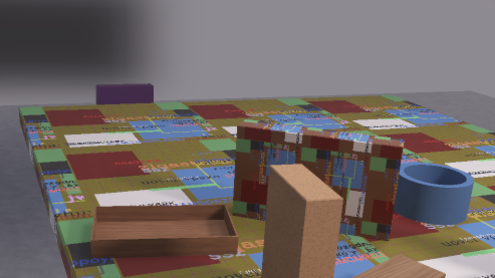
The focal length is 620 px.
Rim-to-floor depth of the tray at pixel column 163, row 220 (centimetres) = 2
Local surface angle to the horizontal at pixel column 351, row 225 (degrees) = 90
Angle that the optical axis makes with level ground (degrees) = 16
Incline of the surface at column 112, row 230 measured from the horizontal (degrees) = 0
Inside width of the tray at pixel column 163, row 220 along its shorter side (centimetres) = 8
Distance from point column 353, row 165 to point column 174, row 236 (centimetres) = 21
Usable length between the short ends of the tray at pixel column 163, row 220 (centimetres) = 14
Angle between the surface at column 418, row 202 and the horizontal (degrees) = 90
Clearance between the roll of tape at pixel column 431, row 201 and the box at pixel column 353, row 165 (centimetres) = 5
